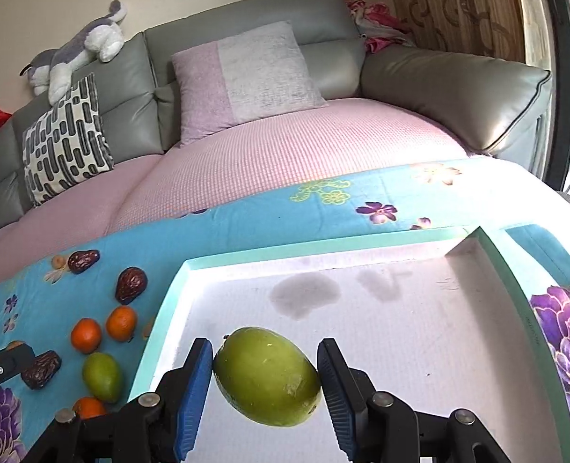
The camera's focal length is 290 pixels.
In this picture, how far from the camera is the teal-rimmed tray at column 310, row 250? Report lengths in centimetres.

25.4cm

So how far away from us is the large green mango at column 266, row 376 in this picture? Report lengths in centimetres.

9.7cm

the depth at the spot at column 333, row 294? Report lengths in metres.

0.238m

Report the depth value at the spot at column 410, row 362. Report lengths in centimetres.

17.2cm

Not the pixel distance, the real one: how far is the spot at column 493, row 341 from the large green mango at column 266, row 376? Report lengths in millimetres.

183mm

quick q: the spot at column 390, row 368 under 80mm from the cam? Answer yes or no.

no

